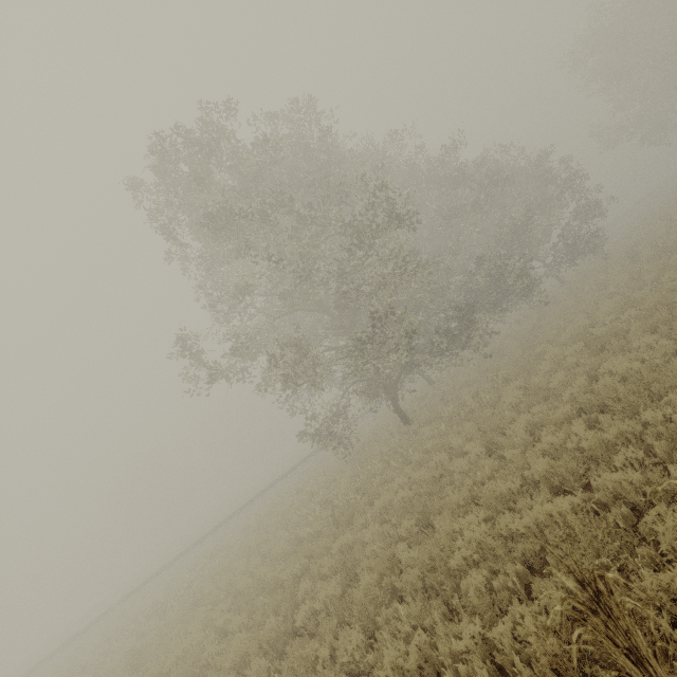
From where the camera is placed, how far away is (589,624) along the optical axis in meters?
2.82

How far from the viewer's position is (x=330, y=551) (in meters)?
9.16

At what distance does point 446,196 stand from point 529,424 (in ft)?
50.9

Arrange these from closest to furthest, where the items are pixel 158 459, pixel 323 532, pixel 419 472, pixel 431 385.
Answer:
pixel 419 472 < pixel 323 532 < pixel 431 385 < pixel 158 459

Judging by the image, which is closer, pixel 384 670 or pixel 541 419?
pixel 384 670

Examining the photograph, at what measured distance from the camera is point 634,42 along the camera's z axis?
26172 mm

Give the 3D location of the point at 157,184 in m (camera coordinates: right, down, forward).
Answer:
(-7.59, -6.44, 14.16)

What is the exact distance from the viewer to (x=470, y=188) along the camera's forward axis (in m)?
19.3

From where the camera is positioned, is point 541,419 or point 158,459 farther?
point 158,459

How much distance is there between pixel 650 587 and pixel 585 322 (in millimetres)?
12150

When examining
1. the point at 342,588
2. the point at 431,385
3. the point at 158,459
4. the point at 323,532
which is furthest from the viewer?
the point at 158,459

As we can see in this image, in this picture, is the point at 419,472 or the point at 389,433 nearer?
the point at 419,472

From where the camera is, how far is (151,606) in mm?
17250

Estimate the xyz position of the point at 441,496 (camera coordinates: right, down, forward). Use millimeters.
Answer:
(2609, 4000, 8562)

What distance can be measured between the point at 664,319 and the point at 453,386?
9.58m

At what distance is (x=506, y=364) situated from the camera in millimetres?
15711

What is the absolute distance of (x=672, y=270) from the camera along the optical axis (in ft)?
39.2

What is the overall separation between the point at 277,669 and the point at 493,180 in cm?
2205

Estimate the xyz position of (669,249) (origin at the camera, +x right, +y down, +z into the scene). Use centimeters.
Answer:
(1511, -409, 1548)

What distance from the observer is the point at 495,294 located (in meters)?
18.6

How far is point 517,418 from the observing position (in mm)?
9797
